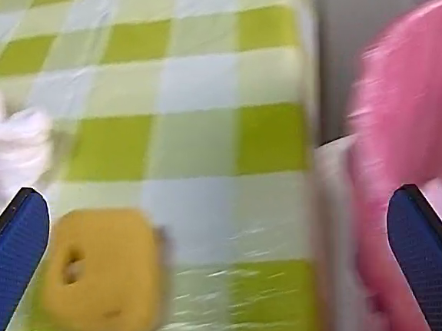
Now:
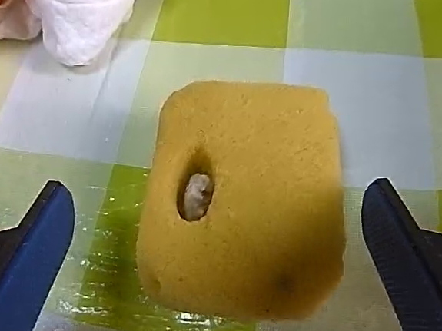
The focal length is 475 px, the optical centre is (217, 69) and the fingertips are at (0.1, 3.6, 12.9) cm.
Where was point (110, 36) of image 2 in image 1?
[36, 181]
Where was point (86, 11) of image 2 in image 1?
[18, 169]
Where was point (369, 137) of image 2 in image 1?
[191, 232]
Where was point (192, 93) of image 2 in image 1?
[70, 216]
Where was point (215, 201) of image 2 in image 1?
[81, 274]
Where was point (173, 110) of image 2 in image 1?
[60, 226]
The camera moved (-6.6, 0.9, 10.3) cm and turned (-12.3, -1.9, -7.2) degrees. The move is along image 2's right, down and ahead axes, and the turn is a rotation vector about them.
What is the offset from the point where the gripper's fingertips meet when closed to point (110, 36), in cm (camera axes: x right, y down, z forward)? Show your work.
Same point in image 1: (36, 181)
Lens distortion: too large to triangulate
Depth by eye ≈ 18.6 cm
Right of the camera = (x - centre x) × depth / focal length = (110 - 217) × 18.6 / 475 = -4.2 cm
Down from the camera = (y - centre y) × depth / focal length = (36 - 69) × 18.6 / 475 = -1.3 cm
Offset = (right, down, depth) - fingertips = (-4.2, -1.3, 18.6) - (0.1, 3.6, 12.9) = (-4.3, -4.9, 5.7) cm
Would the fingertips close on that exact spot? no
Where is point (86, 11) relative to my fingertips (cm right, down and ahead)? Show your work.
Same point in image 1: (18, 169)
Lens distortion: too large to triangulate
Depth by eye ≈ 17.4 cm
Right of the camera ≈ -5.0 cm
Down from the camera ≈ -2.2 cm
Offset = (right, down, depth) - fingertips = (-5.0, -2.2, 17.4) - (0.1, 3.6, 12.9) = (-5.1, -5.8, 4.5) cm
Would the fingertips close on that exact spot? no
